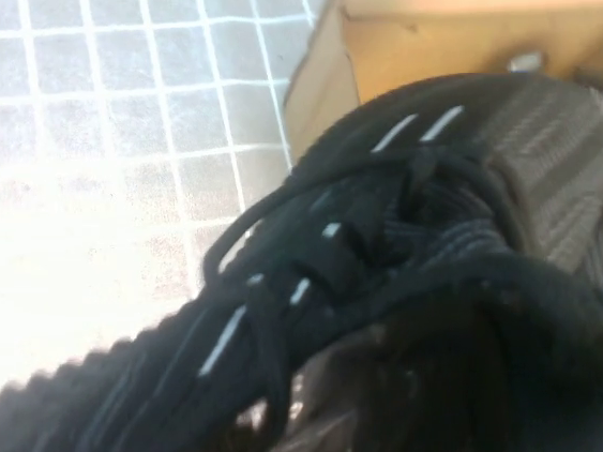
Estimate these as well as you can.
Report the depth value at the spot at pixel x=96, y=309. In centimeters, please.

The spot at pixel x=96, y=309 sits about 37.9 cm away.

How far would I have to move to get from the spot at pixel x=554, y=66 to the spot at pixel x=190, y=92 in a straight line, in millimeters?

Best guess: 247 mm.

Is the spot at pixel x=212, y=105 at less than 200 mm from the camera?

No

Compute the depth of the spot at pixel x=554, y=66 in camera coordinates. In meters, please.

Around 0.447 m.

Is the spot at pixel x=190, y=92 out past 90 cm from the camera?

No

